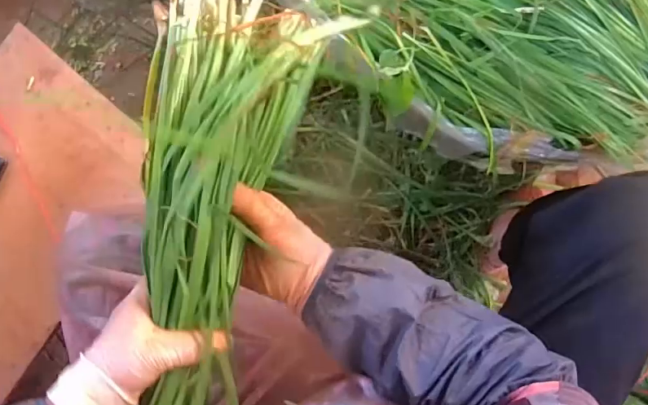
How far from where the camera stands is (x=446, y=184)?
2.334 ft

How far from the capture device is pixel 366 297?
0.339 m

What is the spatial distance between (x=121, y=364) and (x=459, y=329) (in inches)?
9.20

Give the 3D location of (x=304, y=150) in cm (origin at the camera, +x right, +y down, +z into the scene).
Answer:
(-2.9, -7.8, 75.4)

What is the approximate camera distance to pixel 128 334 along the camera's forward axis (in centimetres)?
31.8

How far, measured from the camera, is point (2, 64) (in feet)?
1.952

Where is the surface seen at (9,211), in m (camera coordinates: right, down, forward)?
(-0.414, 0.020, 0.571)

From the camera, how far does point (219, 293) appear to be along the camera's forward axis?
0.341 metres

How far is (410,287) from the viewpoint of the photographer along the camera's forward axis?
1.134ft

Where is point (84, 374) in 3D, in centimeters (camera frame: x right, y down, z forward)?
(-15.7, 12.1, 29.7)

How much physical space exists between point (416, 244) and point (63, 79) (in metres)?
0.546

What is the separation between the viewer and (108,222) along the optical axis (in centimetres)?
44.4

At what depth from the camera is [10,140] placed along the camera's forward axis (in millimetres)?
583

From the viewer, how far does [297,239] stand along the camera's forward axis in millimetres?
369
